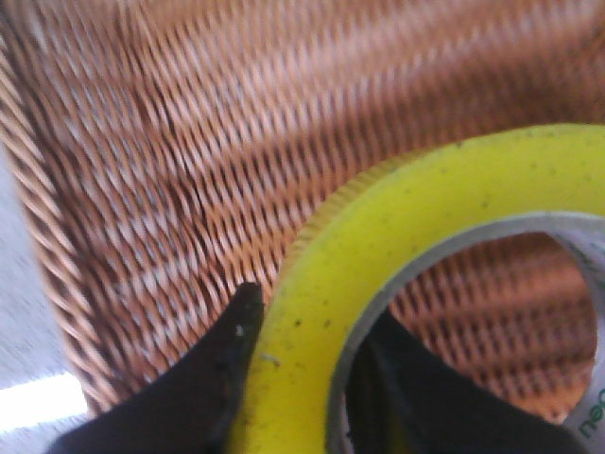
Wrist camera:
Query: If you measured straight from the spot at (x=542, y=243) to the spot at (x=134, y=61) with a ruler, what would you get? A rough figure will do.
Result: That's roughly 0.18 meters.
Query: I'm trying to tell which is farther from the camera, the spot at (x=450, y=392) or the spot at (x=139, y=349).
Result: Probably the spot at (x=139, y=349).
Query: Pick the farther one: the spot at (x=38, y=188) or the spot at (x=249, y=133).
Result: The more distant is the spot at (x=249, y=133).
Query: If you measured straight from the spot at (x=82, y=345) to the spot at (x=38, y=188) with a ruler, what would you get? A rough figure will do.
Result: Close to 0.06 meters.
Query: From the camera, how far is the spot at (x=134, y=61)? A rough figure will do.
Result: I'd estimate 0.20 meters.
